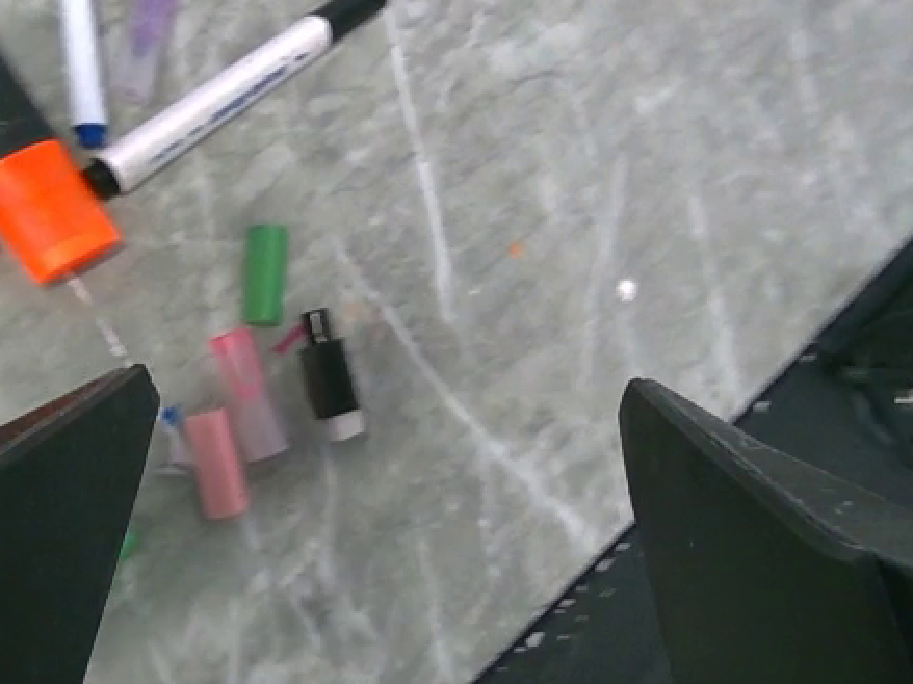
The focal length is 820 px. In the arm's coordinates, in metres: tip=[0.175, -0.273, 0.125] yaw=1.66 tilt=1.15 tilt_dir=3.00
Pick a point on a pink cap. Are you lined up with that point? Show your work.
Pink cap: pixel (219, 472)
Spot straight below the gripper: (237, 421)
Error right in the image ≈ -0.004 m
Error up in the image ≈ -0.015 m
Image right, in the arm's axes = (cos(yaw), sin(yaw)) = (cos(1.66), sin(1.66)) = (-0.089, 0.996)
Image up, in the arm's axes = (-sin(yaw), cos(yaw)) = (-0.996, -0.089)
Move = error right × image right + error up × image up = -0.004 × (-0.089, 0.996) + (-0.015) × (-0.996, -0.089) = (0.015, -0.003) m
New position = tip + move = (0.175, -0.273) + (0.015, -0.003) = (0.190, -0.276) m
Length of the move = √(0.015² + (-0.003)²) = 0.015 m
Lined up (within 0.02 m)? 0.015 < 0.02, so yes
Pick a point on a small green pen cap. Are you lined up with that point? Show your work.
Small green pen cap: pixel (265, 240)
Spot straight below the gripper: (237, 421)
Error right in the image ≈ 0.005 m
Error up in the image ≈ 0.056 m
Image right, in the arm's axes = (cos(yaw), sin(yaw)) = (cos(1.66), sin(1.66)) = (-0.089, 0.996)
Image up, in the arm's axes = (-sin(yaw), cos(yaw)) = (-0.996, -0.089)
Move = error right × image right + error up × image up = 0.005 × (-0.089, 0.996) + 0.056 × (-0.996, -0.089) = (-0.056, 0.000) m
New position = tip + move = (0.175, -0.273) + (-0.056, 0.000) = (0.119, -0.273) m
Length of the move = √((-0.056)² + 0.000²) = 0.056 m
Lined up (within 0.02 m)? 0.056 ≥ 0.02, so no
